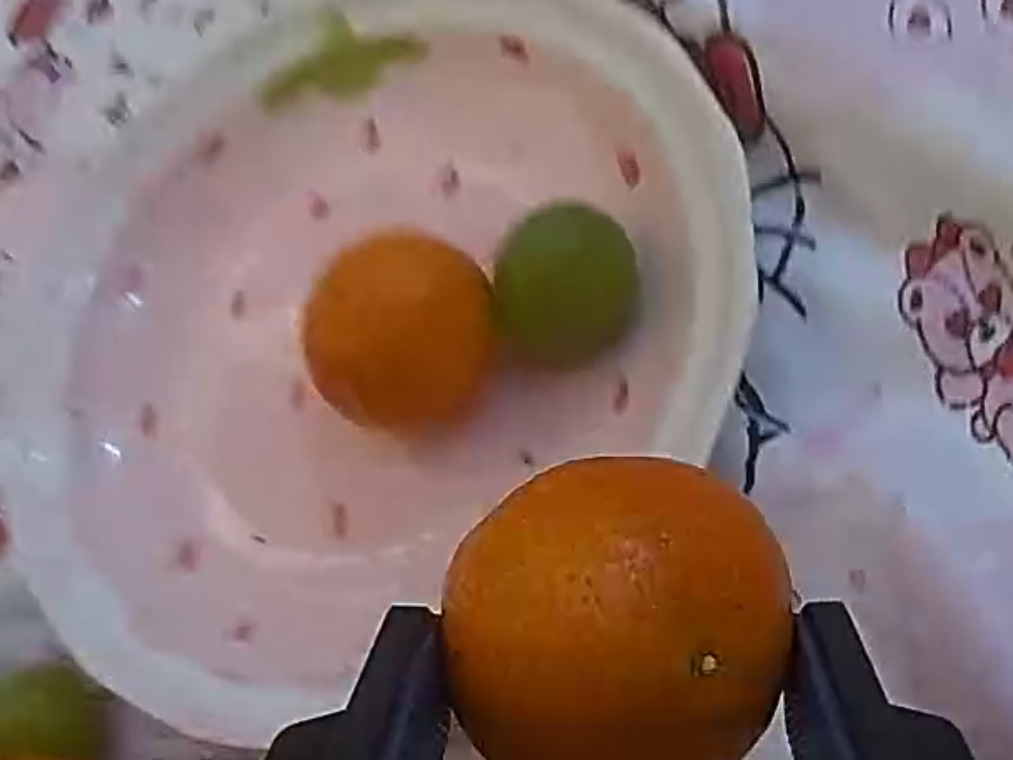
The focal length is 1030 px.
Operator: Moving straight at a fixed speed, which of the green fruit at [560, 275] or the orange fruit at [617, 605] would take the camera fewer seconds to touch?
Robot: the orange fruit
Operator: If the camera focused exactly on the green fruit at [560, 275], would the orange fruit at [617, 605] be blurred because it lies behind the focus or in front of the focus?
Robot: in front of the focus
